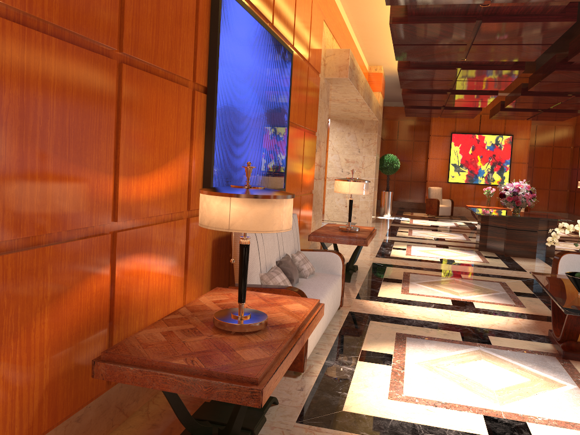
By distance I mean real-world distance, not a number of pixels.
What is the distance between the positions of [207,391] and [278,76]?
340 cm

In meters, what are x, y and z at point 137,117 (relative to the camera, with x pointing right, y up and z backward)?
(-0.76, 0.40, -2.50)

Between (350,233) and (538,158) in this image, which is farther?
(538,158)

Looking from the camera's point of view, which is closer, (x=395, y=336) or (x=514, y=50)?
(x=395, y=336)

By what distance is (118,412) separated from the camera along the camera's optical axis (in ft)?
8.57

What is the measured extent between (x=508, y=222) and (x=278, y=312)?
7.45 m

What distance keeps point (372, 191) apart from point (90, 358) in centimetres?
1164

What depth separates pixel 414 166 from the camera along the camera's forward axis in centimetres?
1983

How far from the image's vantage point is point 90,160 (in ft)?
7.10

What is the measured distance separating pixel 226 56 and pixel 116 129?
131 centimetres

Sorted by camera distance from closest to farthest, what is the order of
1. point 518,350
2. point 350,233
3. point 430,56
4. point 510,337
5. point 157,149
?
point 157,149, point 518,350, point 510,337, point 350,233, point 430,56

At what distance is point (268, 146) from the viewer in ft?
14.9

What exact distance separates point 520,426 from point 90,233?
8.37ft

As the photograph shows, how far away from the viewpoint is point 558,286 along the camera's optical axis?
4.35 meters

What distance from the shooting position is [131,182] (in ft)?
8.19

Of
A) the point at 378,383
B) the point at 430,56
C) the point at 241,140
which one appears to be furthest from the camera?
the point at 430,56

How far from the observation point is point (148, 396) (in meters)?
2.91

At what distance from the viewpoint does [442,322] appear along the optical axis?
4778mm

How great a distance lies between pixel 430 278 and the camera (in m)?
6.77

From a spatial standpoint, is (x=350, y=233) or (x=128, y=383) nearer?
(x=128, y=383)

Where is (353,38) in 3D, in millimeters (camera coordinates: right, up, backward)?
(1295, 3236, -10202)

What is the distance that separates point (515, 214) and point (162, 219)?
8125 mm

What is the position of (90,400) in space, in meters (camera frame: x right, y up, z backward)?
(-0.92, -0.94, -2.33)
